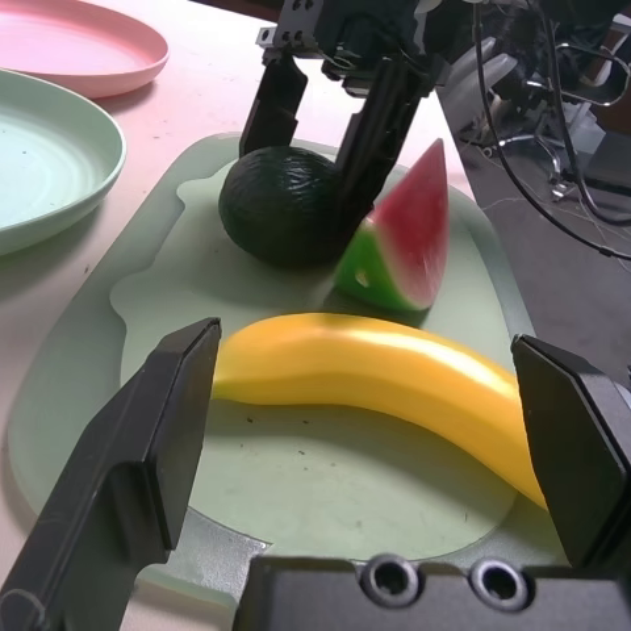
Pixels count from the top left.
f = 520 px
Scanning this image left to right, as in English, would you reach the pink plate at x=91, y=49 before or after the centre?
Answer: before
From the camera's view, the space between the avocado and the banana lies on which side of the avocado, right or left?
Answer: right
To have a horizontal scan of the image reach the avocado before the banana, should it begin at the right or left edge?
Answer: left
Trimming the picture strip by strip from its bottom, does the avocado survive longer than the banana?
Answer: yes
In a right-to-left scan of the image, is the pink plate at x=91, y=49 met after or before the midpoint?
Answer: after
